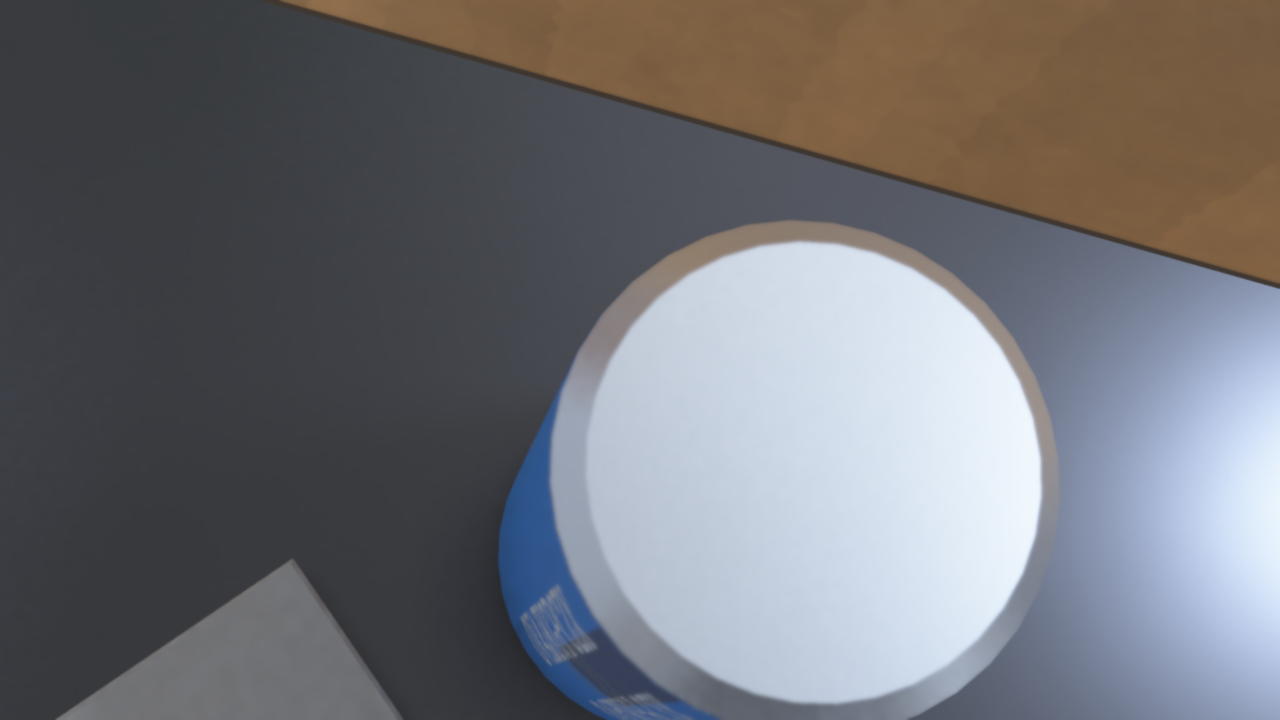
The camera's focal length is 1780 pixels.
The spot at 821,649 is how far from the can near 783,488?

about 2.0 cm

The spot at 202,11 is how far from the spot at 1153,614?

about 22.2 cm

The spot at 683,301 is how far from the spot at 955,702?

about 15.0 cm

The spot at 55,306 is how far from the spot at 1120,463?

about 20.9 cm

